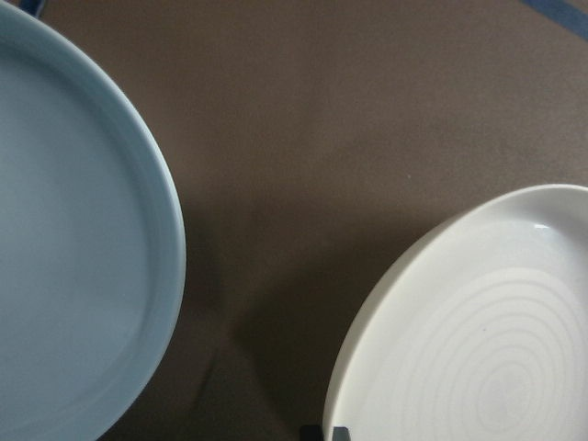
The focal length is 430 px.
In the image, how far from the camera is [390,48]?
7.40 inches

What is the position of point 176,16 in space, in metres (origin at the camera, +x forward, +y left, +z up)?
(0.171, 0.046, 0.084)

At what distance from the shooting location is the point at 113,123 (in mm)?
160

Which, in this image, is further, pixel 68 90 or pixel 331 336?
pixel 331 336

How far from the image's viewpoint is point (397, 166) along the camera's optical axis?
0.195 m

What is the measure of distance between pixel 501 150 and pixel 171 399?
0.616 ft

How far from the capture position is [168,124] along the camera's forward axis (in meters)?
0.175

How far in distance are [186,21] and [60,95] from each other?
56 millimetres

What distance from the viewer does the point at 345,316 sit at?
199 mm

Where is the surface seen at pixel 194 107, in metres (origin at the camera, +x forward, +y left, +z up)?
(0.176, 0.040, 0.050)

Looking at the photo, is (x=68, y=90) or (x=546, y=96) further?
(x=546, y=96)

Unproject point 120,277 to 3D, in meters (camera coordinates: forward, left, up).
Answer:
(0.170, 0.068, -0.019)

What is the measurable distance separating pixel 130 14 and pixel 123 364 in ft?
0.449

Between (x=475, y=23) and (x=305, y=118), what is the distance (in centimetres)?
8.9

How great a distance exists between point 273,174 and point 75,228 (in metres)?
0.081

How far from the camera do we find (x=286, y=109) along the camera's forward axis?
0.183m

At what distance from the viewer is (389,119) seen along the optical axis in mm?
192

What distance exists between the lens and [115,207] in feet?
0.548

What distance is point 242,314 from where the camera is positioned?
0.190 metres
